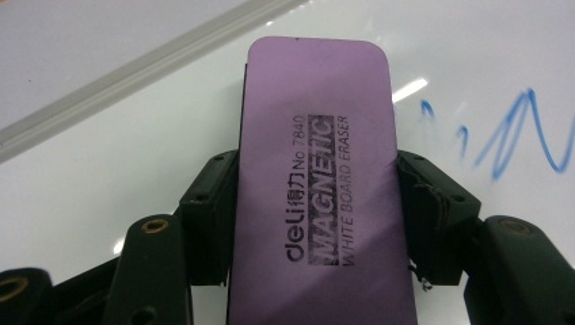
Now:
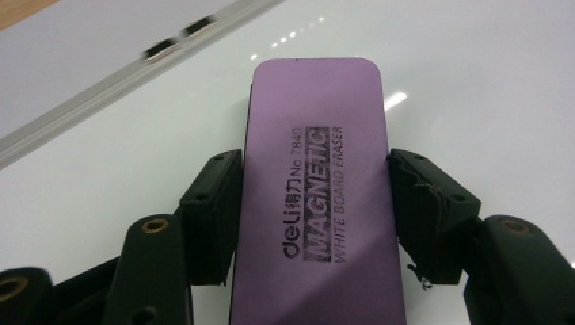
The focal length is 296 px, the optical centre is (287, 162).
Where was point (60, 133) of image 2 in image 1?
[205, 52]
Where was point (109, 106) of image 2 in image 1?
[256, 28]
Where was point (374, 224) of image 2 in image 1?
moved
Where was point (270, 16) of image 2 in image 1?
out of view
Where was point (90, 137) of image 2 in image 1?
[239, 58]
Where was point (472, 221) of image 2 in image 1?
on the gripper
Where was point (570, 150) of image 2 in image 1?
out of view
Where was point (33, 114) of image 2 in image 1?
[166, 34]
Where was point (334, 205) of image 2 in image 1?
moved
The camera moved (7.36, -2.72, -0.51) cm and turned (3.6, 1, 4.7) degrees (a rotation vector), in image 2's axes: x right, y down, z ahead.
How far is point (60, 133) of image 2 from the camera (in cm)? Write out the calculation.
In image 1: (205, 52)
Lens distortion: small
With the camera's turn undone = (205, 52) rotated by (-3.6, -1, -4.7) degrees = (193, 79)
Shift in x = 193 − 60 = 133 px
Pixels from centre = 193 − 287 = -94 px
Depth = (focal length × move right − pixels from centre × move ahead) / shift = (296 × 7.36 − (-94) × (-0.51)) / 133 = (2178.56 − 47.94) / 133 = 2130.62 / 133 = 16.0 cm
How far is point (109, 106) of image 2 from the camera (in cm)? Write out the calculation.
In image 1: (256, 28)
Lens distortion: small
With the camera's turn undone = (256, 28) rotated by (-3.6, -1, -4.7) degrees = (242, 53)
Shift in x = 242 − 109 = 133 px
Pixels from centre = 242 − 287 = -45 px
Depth = (focal length × move right − pixels from centre × move ahead) / shift = (296 × 7.36 − (-45) × (-0.51)) / 133 = (2178.56 − 22.95) / 133 = 2155.61 / 133 = 16.2 cm
